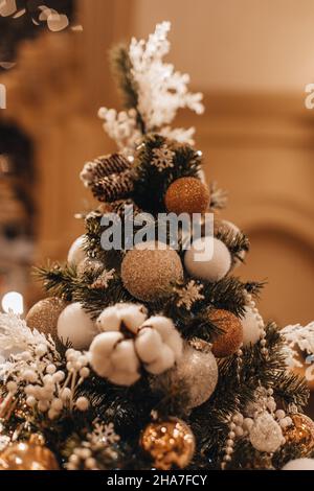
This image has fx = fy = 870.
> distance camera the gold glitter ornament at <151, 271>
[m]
about 1.013 meters
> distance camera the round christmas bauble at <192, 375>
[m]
about 0.977 meters
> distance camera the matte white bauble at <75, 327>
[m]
about 1.053 meters
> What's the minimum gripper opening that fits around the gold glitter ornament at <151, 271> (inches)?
about 2.8 inches
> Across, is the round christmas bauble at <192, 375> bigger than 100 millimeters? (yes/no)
no
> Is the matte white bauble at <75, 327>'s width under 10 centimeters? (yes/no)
yes
